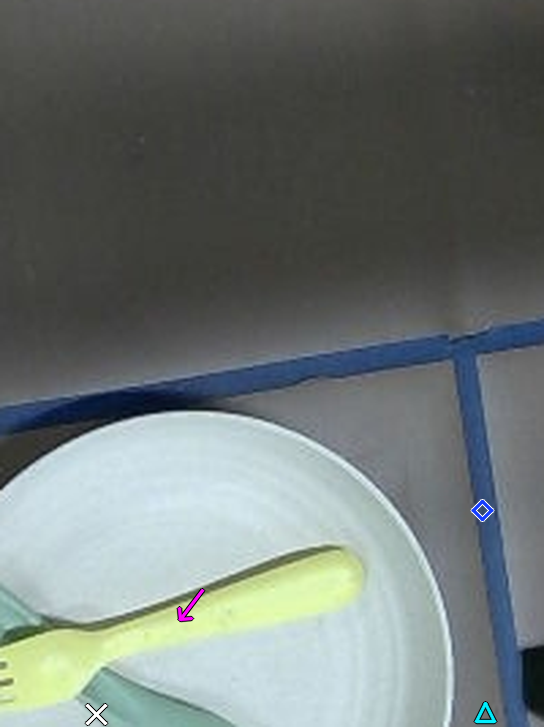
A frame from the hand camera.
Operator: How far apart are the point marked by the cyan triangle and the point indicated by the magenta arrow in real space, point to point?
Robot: 0.143 metres.
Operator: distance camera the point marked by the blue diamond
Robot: 0.523 metres.
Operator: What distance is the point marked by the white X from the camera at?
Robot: 0.459 metres.
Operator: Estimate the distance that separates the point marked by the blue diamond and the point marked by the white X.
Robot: 0.175 metres.
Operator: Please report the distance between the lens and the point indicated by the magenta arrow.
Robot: 0.459 metres.
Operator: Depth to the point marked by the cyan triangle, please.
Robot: 0.524 metres.
